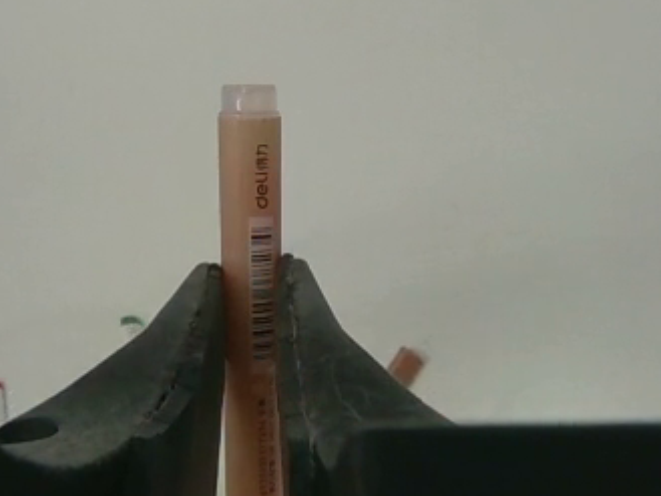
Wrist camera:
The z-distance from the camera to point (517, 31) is 40.0 cm.
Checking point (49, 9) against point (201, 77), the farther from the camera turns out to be point (49, 9).
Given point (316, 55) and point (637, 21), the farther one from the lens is point (316, 55).
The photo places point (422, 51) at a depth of 42.5 cm.
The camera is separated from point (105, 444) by 6.8 cm.
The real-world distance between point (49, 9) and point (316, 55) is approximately 28.1 cm.
